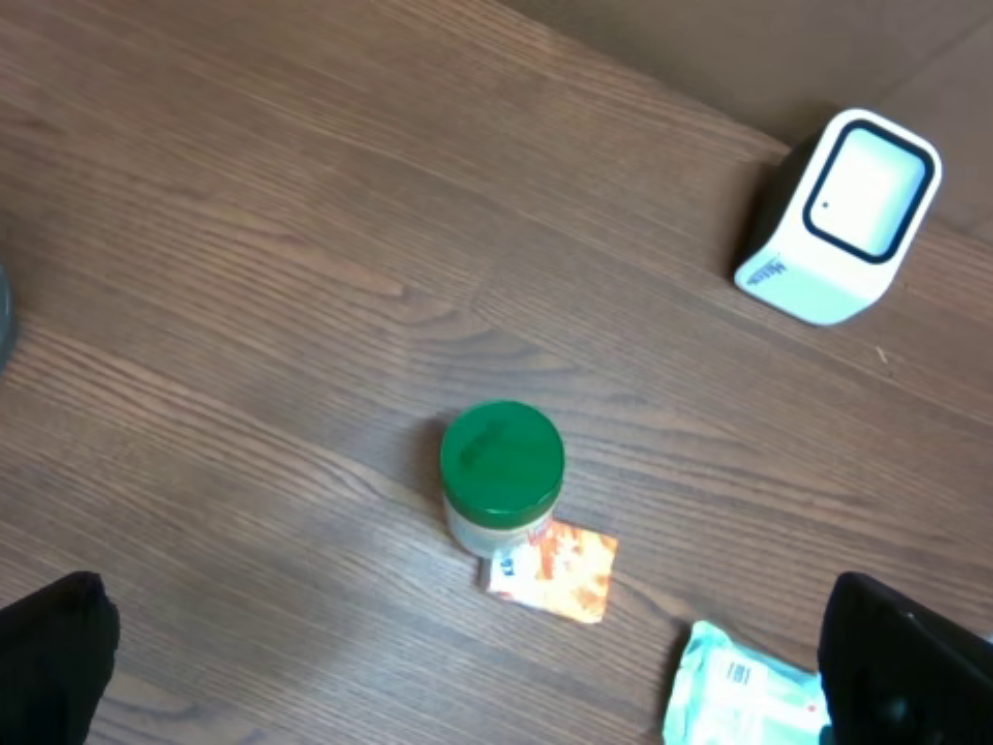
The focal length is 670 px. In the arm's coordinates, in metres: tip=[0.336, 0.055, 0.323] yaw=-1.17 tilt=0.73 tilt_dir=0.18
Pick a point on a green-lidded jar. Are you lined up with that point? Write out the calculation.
Green-lidded jar: pixel (503, 445)
Where the gripper would land if lowered vertically: (329, 562)
Offset right in the image ≈ 0.084 m
Offset up in the image ≈ 0.062 m
Image right, in the arm's axes = (cos(yaw), sin(yaw)) = (cos(-1.17), sin(-1.17)) = (0.390, -0.921)
Image up, in the arm's axes = (-sin(yaw), cos(yaw)) = (0.921, 0.390)
Move = offset right * image right + offset up * image up = 0.084 * (0.390, -0.921) + 0.062 * (0.921, 0.390) = (0.090, -0.053) m
Target = tip + move = (0.336, 0.055) + (0.090, -0.053) = (0.426, 0.002) m
Distance to move = sqrt(0.090^2 + (-0.053)^2) = 0.104 m
Lined up (within 0.02 m)? 0.104 >= 0.02, so no
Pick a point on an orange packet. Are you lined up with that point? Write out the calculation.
Orange packet: pixel (549, 576)
Where the gripper would land if lowered vertically: (329, 562)
Offset right in the image ≈ 0.129 m
Offset up in the image ≈ -0.007 m
Image right, in the arm's axes = (cos(yaw), sin(yaw)) = (cos(-1.17), sin(-1.17)) = (0.390, -0.921)
Image up, in the arm's axes = (-sin(yaw), cos(yaw)) = (0.921, 0.390)
Move = offset right * image right + offset up * image up = 0.129 * (0.390, -0.921) + (-0.007) * (0.921, 0.390) = (0.044, -0.122) m
Target = tip + move = (0.336, 0.055) + (0.044, -0.122) = (0.380, -0.067) m
Distance to move = sqrt(0.044^2 + (-0.122)^2) = 0.130 m
Lined up (within 0.02 m)? 0.130 >= 0.02, so no
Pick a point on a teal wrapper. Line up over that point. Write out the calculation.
Teal wrapper: pixel (747, 702)
Where the gripper would land if lowered vertically: (329, 562)
Offset right in the image ≈ 0.272 m
Offset up in the image ≈ -0.087 m
Image right, in the arm's axes = (cos(yaw), sin(yaw)) = (cos(-1.17), sin(-1.17)) = (0.390, -0.921)
Image up, in the arm's axes = (-sin(yaw), cos(yaw)) = (0.921, 0.390)
Move = offset right * image right + offset up * image up = 0.272 * (0.390, -0.921) + (-0.087) * (0.921, 0.390) = (0.026, -0.284) m
Target = tip + move = (0.336, 0.055) + (0.026, -0.284) = (0.362, -0.229) m
Distance to move = sqrt(0.026^2 + (-0.284)^2) = 0.285 m
Lined up already (within 0.02 m)? 0.285 >= 0.02, so no
